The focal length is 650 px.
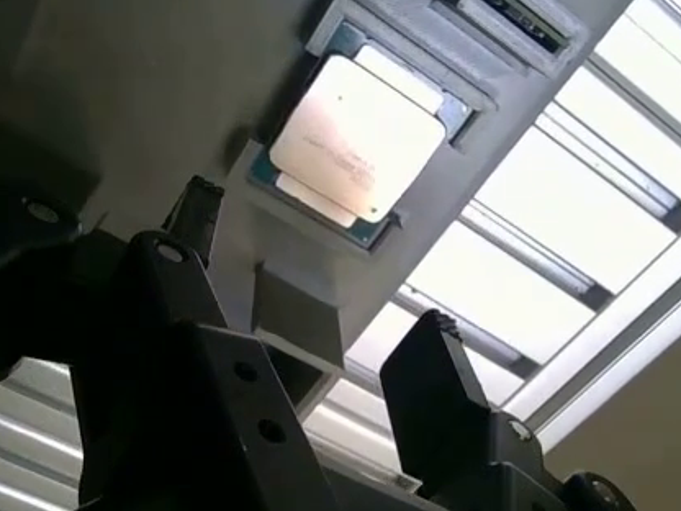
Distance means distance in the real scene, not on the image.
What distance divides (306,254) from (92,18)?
0.099 metres

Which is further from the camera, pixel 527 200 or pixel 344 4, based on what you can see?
pixel 527 200

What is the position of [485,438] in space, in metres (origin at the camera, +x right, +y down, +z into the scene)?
(0.026, 0.033, 0.116)

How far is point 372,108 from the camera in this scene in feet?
0.627

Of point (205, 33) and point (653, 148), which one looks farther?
point (653, 148)

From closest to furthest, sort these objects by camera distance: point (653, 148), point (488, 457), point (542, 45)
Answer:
point (488, 457)
point (542, 45)
point (653, 148)

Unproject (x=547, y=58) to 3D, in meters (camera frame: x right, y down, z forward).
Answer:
(0.055, -0.052, 0.179)

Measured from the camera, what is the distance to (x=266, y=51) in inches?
7.67

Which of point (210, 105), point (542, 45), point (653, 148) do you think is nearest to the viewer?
point (542, 45)

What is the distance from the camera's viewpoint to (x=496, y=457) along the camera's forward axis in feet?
0.357

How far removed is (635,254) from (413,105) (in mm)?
112

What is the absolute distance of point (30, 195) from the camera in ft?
0.339

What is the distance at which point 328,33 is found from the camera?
184mm

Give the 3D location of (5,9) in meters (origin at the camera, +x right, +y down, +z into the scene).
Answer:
(-0.096, -0.070, 0.183)

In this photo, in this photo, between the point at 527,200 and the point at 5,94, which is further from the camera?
the point at 527,200

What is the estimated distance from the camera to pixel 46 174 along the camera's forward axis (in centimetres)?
20.6

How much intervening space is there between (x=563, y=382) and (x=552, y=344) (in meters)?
0.021

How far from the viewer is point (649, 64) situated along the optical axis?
0.703ft

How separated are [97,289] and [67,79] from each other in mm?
113

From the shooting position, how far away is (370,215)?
20.7cm

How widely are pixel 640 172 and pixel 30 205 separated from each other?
202mm

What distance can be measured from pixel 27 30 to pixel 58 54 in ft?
0.034

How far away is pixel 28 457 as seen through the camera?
27.0 cm
